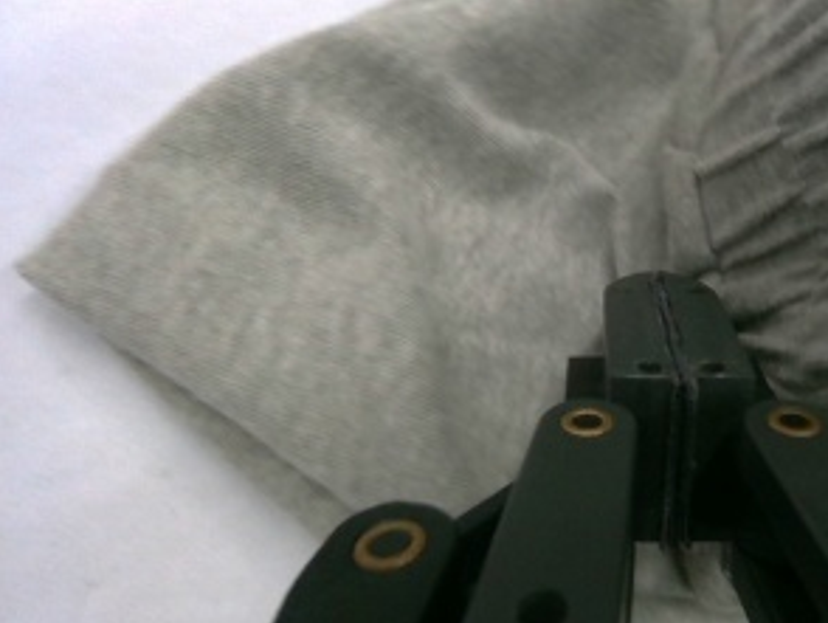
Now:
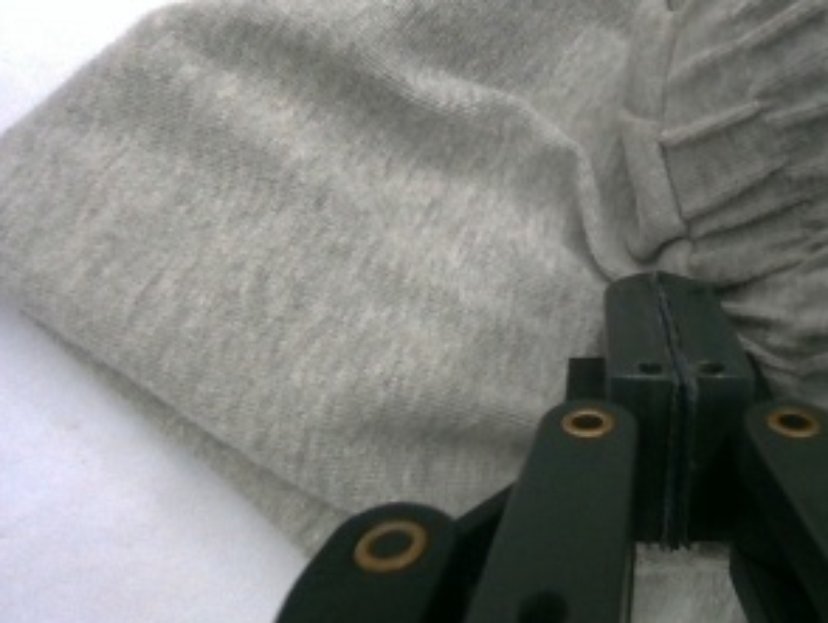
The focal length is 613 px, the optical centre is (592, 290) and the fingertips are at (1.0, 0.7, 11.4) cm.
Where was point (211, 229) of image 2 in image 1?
[299, 264]
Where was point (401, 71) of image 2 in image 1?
[473, 105]
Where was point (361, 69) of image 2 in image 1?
[439, 99]
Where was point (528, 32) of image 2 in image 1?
[596, 75]
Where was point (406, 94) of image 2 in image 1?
[475, 127]
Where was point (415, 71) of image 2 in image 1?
[484, 107]
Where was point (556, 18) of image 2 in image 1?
[626, 63]
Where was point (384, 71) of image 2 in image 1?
[459, 103]
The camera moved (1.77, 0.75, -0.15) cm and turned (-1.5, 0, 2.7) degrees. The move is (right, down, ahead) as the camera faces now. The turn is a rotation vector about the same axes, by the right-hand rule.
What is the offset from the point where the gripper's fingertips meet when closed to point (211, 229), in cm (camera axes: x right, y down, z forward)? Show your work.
In image 1: (299, 264)
Lens distortion: small
Without the rotation = (299, 264) rotated by (1.5, 0, -2.7) degrees = (297, 262)
Shift in x = 297 - 211 = 86 px
Pixels from centre = 297 - 592 = -295 px
Depth = (focal length * move right - pixels from centre * move ahead) / shift = (613 * 1.77 - (-295) * (-0.15)) / 86 = (1085.01 - 44.25) / 86 = 1040.76 / 86 = 12.1 cm
Right of the camera = (x - centre x) * depth / focal length = (211 - 592) * 12.1 / 613 = -7.5 cm
Down from the camera = (y - centre y) * depth / focal length = (229 - 290) * 12.1 / 613 = -1.2 cm
Offset = (right, down, depth) - fingertips = (-7.5, -1.2, 12.1) - (1.0, 0.7, 11.4) = (-8.5, -1.9, 0.7) cm
Between the fingers? no
